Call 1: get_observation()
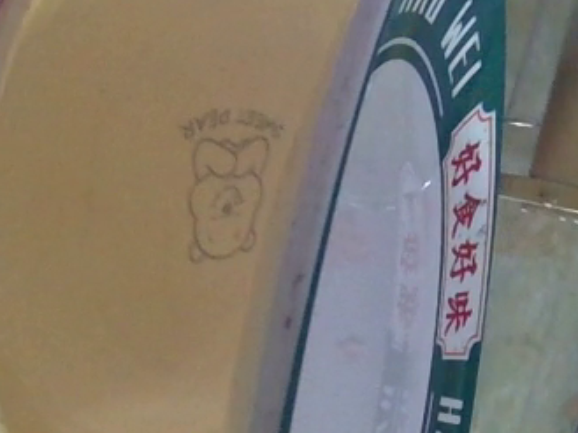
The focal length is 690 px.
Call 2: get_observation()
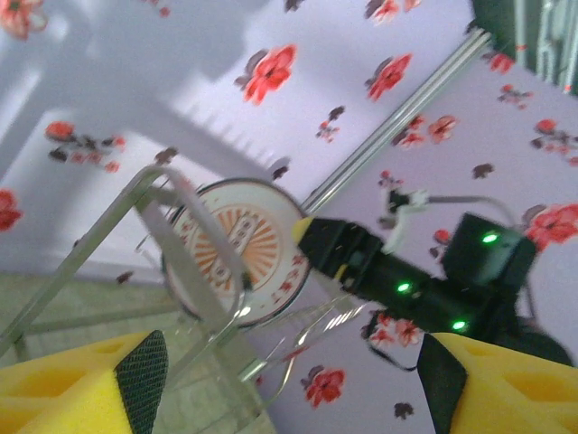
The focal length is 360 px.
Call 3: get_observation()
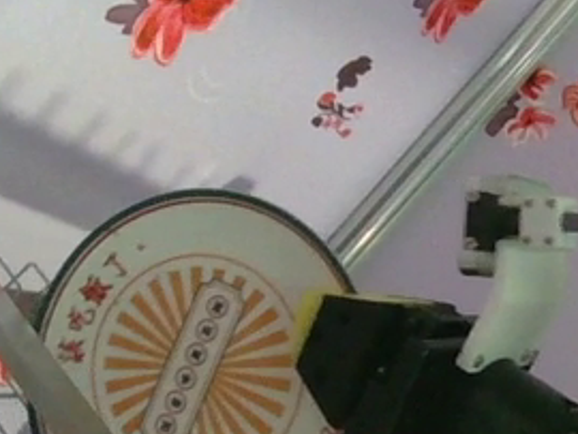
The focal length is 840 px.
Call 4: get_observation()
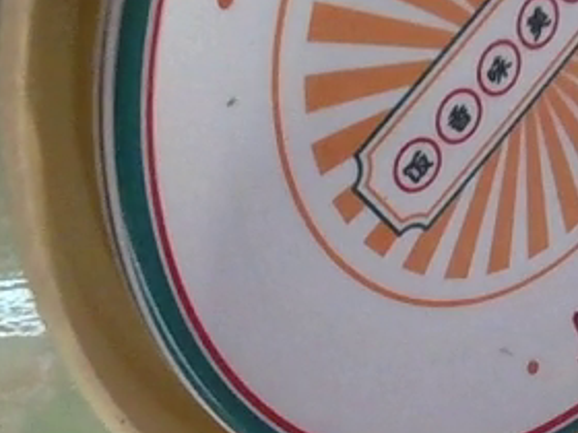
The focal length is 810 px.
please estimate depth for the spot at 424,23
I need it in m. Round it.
About 0.14 m
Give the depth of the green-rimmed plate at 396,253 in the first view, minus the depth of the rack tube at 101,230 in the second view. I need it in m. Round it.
-0.24 m
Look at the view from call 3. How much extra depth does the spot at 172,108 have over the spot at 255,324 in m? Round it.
About 0.29 m
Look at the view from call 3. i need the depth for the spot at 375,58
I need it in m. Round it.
About 0.80 m
